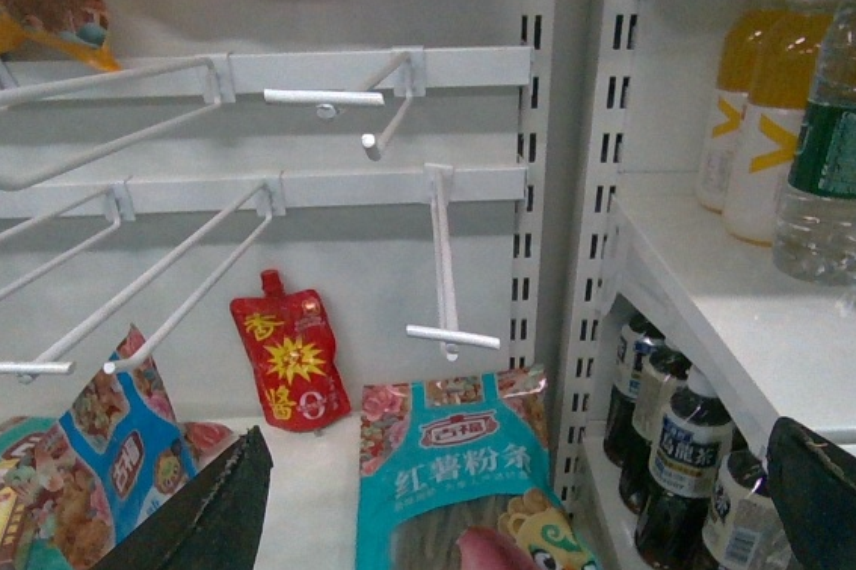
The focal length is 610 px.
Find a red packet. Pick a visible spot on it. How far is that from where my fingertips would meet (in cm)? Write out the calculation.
Where the fingertips would meet: pixel (512, 461), depth ≈ 10.0 cm
Red packet: pixel (284, 329), depth ≈ 60.6 cm
Forward = object depth − fingertip depth = 60.6 − 10.0 = 50.6 cm
Right of the fingertips ≈ -18.5 cm
Down from the fingertips ≈ -1.8 cm
Straight-line distance = √(forward² + right² + down²) = √(50.6² + (-18.5)² + (-1.8)²) = 53.9 cm
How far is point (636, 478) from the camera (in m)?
0.597
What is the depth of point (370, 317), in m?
0.622
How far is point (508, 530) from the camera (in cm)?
46.8
